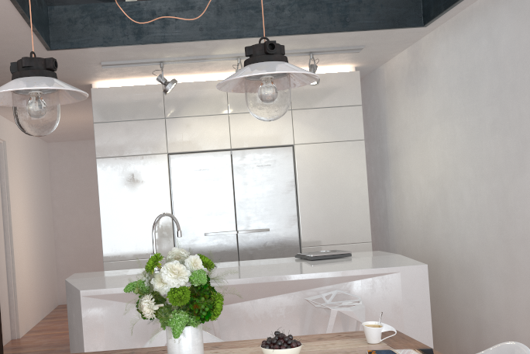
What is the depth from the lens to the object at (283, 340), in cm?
240.2
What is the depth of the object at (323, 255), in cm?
488.4
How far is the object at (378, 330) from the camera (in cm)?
270.7
